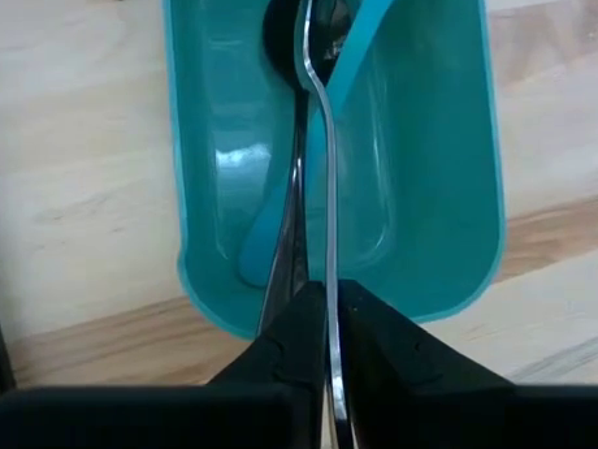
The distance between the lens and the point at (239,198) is 173 millimetres.
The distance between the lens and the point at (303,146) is 150 millimetres.
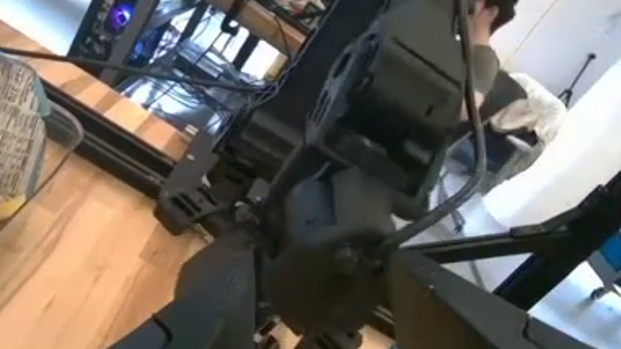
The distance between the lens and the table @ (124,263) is 495 millimetres.
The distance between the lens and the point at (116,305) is 451 millimetres.
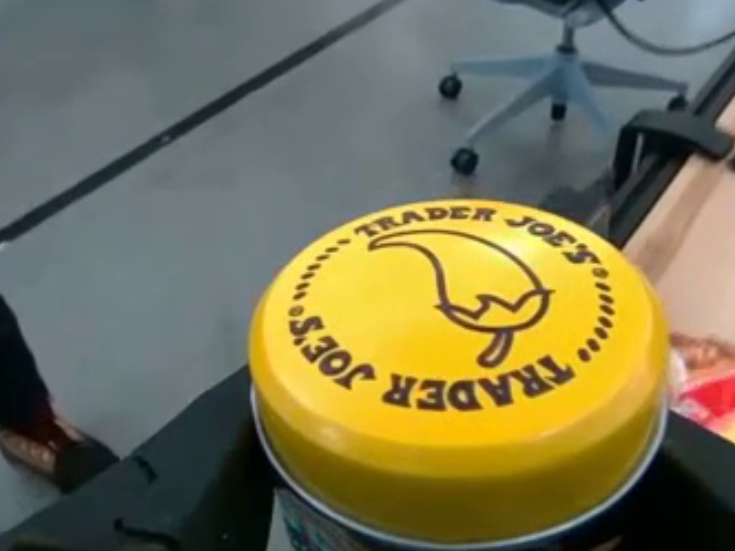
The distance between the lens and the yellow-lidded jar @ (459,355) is 74 millimetres.
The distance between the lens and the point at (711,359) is 259 millimetres.
